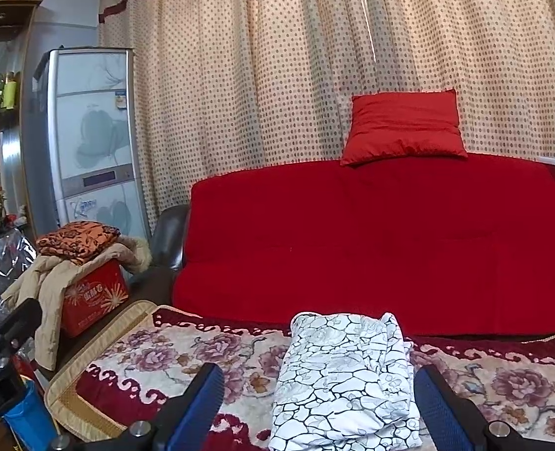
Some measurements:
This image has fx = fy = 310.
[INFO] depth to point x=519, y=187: 68.5 cm
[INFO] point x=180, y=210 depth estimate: 144.0 cm
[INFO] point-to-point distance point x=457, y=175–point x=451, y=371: 56.7 cm
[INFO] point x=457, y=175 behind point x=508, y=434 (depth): 73.0 cm
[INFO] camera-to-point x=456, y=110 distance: 94.9 cm
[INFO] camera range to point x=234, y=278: 101.0 cm
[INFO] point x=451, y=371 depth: 50.4 cm
